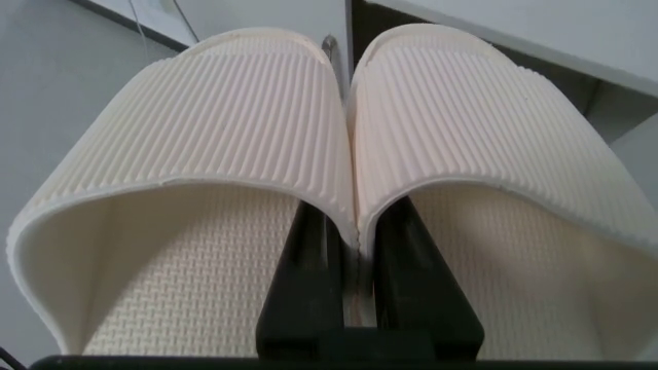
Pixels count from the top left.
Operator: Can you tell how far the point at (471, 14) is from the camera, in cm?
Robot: The camera is 30.9 cm from the point at (471, 14).
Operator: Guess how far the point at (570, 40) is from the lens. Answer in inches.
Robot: Estimated at 11.2 in.
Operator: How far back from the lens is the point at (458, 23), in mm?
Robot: It's about 308 mm away.
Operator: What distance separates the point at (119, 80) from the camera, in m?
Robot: Estimated at 1.380 m.
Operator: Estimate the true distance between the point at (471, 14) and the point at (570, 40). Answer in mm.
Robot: I get 85 mm.
